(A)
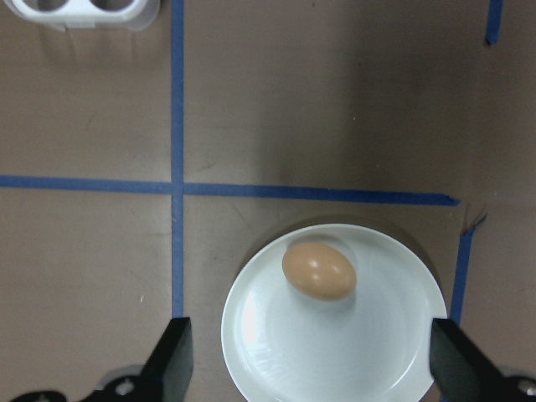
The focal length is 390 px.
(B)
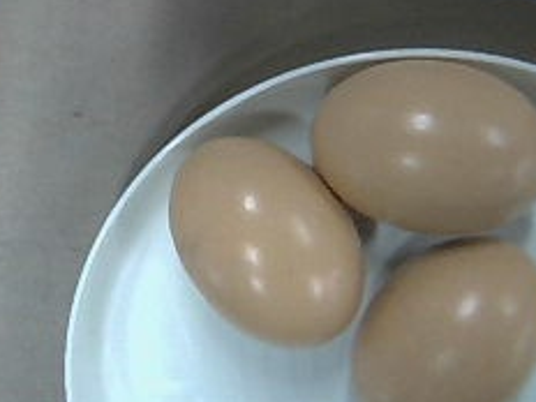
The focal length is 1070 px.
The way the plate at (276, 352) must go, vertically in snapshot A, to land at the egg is up.
